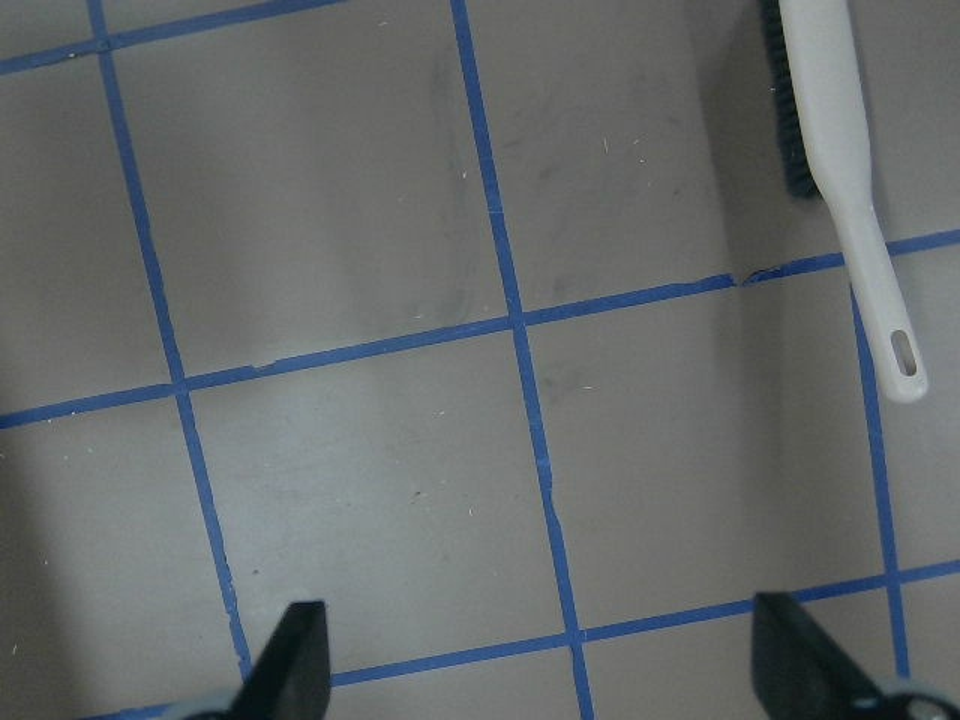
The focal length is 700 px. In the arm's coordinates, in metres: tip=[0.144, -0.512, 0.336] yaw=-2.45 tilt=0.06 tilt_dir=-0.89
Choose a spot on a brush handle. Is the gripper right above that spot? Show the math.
Brush handle: pixel (818, 33)
Going straight down, the gripper lands at: (504, 423)
Error right in the image ≈ 0.191 m
Error up in the image ≈ 0.240 m
Image right, in the arm's axes = (cos(yaw), sin(yaw)) = (cos(-2.45), sin(-2.45)) = (-0.770, -0.638)
Image up, in the arm's axes = (-sin(yaw), cos(yaw)) = (0.638, -0.770)
Move = error right · image right + error up · image up = 0.191 · (-0.770, -0.638) + 0.240 · (0.638, -0.770) = (0.006, -0.307) m
New position = tip + move = (0.144, -0.512) + (0.006, -0.307) = (0.150, -0.819) m
Distance to move = √(0.006² + (-0.307)²) = 0.307 m
Lined up (within 0.02 m)? 0.307 ≥ 0.02, so no
